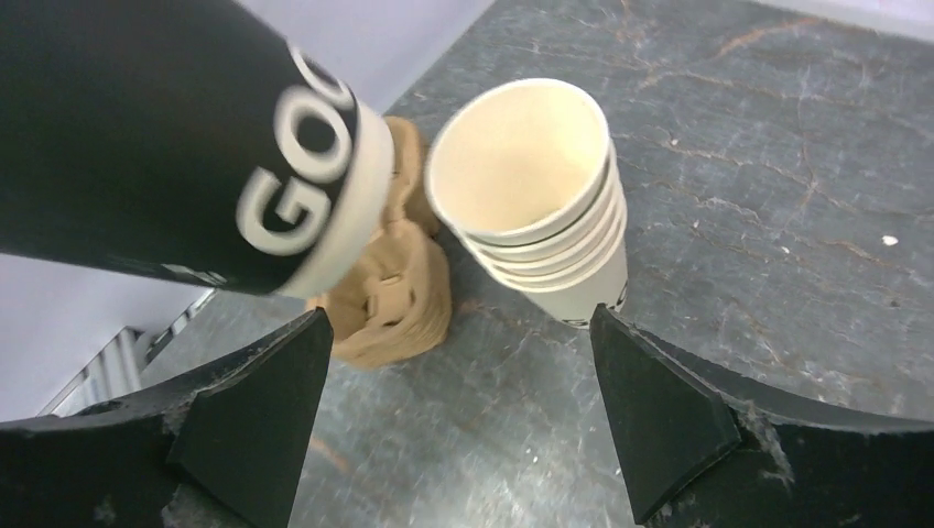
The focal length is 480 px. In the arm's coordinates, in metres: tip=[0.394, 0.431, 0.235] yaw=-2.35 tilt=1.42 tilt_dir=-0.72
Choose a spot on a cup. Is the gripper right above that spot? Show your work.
Cup: at (520, 158)
Where the gripper would land: (586, 435)
Gap right in the image ≈ 0.008 m (measured parallel to the ground, though from here the point appears left of the landing spot)
Gap up in the image ≈ 0.115 m
Image right, in the arm's axes = (cos(yaw), sin(yaw)) = (cos(-2.35), sin(-2.35)) = (-0.703, -0.711)
Image up, in the arm's axes = (-sin(yaw), cos(yaw)) = (0.711, -0.703)
Move = gap right · image right + gap up · image up = 0.008 · (-0.703, -0.711) + 0.115 · (0.711, -0.703) = (0.076, -0.087) m
Target = tip + move = (0.394, 0.431) + (0.076, -0.087) = (0.470, 0.344) m
Distance to move = √(0.076² + (-0.087)²) = 0.116 m
Lined up (within 0.02 m)? 0.116 ≥ 0.02, so no
